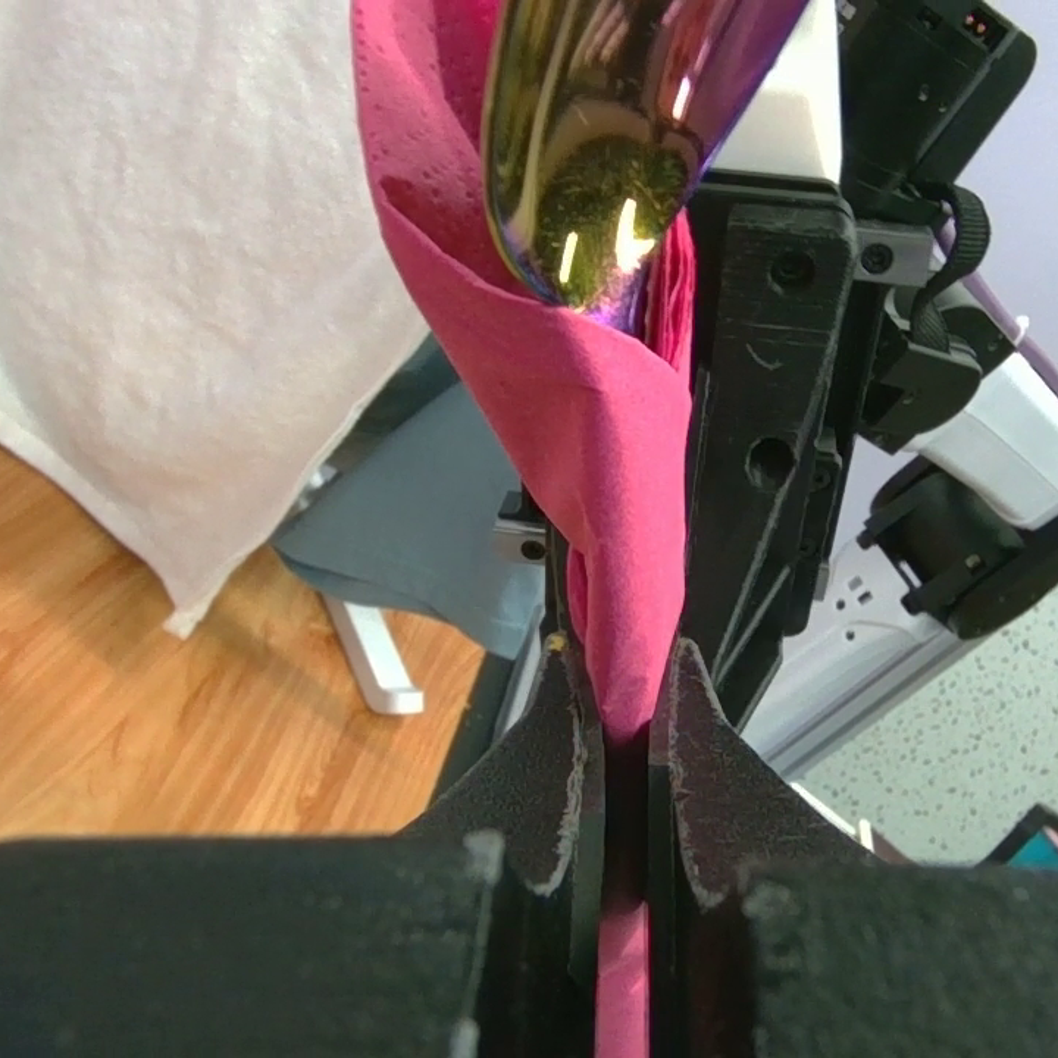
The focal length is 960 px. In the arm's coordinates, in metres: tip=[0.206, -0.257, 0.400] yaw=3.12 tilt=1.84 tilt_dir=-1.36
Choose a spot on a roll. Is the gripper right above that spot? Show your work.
Roll: pixel (591, 443)
Where the gripper would land: below the picture
Offset right in the picture ≈ -0.035 m
Offset up in the picture ≈ -0.030 m (measured in the arm's xy plane; from this camera angle, the point appears above the landing spot)
Picture right, in the arm's axes = (cos(yaw), sin(yaw)) = (cos(3.12), sin(3.12)) = (-1.000, 0.022)
Picture up, in the arm's axes = (-sin(yaw), cos(yaw)) = (-0.022, -1.000)
Move = offset right * picture right + offset up * picture up = -0.035 * (-1.000, 0.022) + (-0.030) * (-0.022, -1.000) = (0.036, 0.029) m
New position = tip + move = (0.206, -0.257) + (0.036, 0.029) = (0.242, -0.228) m
Distance to move = sqrt(0.036^2 + 0.029^2) = 0.046 m
Lined up (within 0.02 m)? 0.046 >= 0.02, so no
